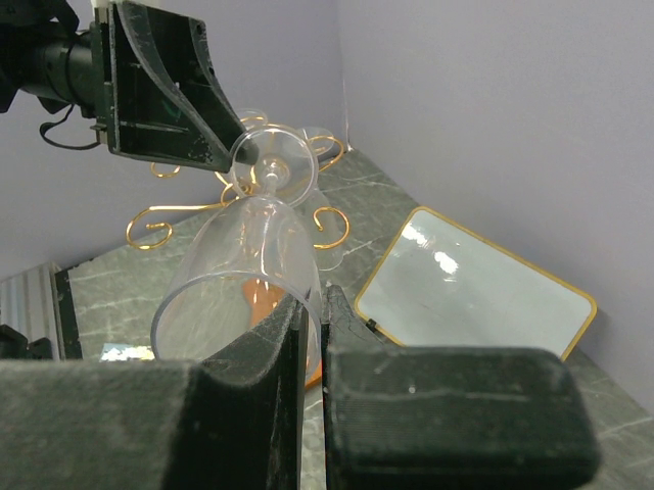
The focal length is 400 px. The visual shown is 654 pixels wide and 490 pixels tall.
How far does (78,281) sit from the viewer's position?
2.602 feet

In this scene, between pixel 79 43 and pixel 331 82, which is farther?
pixel 331 82

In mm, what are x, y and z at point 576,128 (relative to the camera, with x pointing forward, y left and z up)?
(485, -295, 139)

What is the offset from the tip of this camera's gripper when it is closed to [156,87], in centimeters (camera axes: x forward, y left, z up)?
(12.5, 11.9, 12.3)

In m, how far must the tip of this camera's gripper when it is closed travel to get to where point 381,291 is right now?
0.524

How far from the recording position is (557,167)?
53.4cm

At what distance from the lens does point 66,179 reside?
0.734 m

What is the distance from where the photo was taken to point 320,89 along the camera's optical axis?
899 millimetres

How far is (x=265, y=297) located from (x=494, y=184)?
1.886 feet

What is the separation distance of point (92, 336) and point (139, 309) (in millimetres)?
87

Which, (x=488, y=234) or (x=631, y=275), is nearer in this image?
(x=631, y=275)

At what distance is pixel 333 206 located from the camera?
88.1 cm

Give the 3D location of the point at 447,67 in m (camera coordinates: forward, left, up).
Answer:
(0.627, -0.176, 0.274)

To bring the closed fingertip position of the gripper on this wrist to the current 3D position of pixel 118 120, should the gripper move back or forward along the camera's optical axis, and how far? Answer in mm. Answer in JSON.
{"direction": "forward", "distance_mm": 128}

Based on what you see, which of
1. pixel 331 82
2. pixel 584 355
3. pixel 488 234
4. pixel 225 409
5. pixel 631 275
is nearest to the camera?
pixel 225 409

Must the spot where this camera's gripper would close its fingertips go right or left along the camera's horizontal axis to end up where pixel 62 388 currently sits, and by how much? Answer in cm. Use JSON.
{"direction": "left", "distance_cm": 1.9}

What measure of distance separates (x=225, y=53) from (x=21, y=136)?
0.369 metres

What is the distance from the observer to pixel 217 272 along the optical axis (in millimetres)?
139

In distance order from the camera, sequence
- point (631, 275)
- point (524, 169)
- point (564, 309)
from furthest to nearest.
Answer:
point (524, 169) > point (564, 309) > point (631, 275)

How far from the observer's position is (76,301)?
0.760 meters

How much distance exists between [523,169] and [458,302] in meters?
0.218

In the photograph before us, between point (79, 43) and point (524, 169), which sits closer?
point (79, 43)

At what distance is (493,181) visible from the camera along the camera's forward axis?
2.128 ft

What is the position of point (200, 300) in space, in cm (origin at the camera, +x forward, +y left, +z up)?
(15.6, 5.2, -2.3)

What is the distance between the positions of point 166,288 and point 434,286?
0.499 meters

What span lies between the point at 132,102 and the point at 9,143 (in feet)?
1.792

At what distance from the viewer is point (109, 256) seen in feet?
2.721
